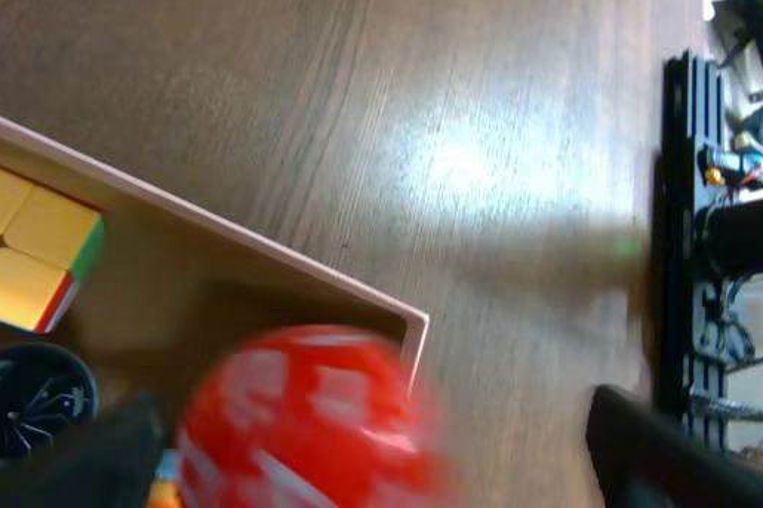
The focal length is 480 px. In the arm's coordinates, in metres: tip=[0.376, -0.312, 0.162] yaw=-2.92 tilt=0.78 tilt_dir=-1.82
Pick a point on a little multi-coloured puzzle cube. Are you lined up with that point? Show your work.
Little multi-coloured puzzle cube: pixel (2, 239)
Spot straight below the gripper: (237, 373)
Error right in the image ≈ -0.095 m
Error up in the image ≈ 0.050 m
Image right, in the arm's axes = (cos(yaw), sin(yaw)) = (cos(-2.92), sin(-2.92)) = (-0.976, -0.220)
Image up, in the arm's axes = (-sin(yaw), cos(yaw)) = (0.220, -0.976)
Move = error right × image right + error up × image up = -0.095 × (-0.976, -0.220) + 0.050 × (0.220, -0.976) = (0.104, -0.028) m
Target = tip + move = (0.376, -0.312) + (0.104, -0.028) = (0.480, -0.340) m
Length of the move = √(0.104² + (-0.028)²) = 0.108 m
Lined up (within 0.02 m)? 0.108 ≥ 0.02, so no
